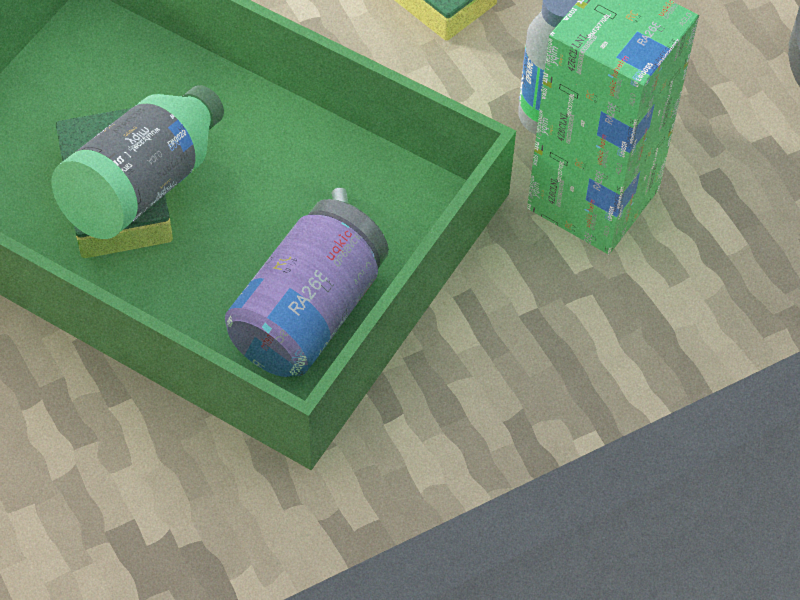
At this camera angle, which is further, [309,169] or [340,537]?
[309,169]

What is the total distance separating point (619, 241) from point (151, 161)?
333mm

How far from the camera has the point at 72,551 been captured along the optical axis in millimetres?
1198

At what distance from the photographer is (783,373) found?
24.06 inches

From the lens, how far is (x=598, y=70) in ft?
3.865

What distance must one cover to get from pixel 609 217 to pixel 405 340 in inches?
6.40

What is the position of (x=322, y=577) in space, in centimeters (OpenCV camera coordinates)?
(-4.9, 17.5, 119.2)

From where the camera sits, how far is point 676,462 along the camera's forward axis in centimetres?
59.3

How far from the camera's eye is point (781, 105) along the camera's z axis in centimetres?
139.7

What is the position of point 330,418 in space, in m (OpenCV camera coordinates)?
(-0.045, 0.076, 1.214)

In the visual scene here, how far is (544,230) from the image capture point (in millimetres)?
1335

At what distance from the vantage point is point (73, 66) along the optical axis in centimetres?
140.2

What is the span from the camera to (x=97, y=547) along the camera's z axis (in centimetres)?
120.0

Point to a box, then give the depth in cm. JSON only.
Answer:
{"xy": [608, 114], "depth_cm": 120.5}

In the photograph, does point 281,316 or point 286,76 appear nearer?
point 281,316

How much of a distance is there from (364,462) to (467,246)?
0.587ft

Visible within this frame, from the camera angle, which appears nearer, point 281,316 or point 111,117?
point 281,316

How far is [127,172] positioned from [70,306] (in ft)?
0.320
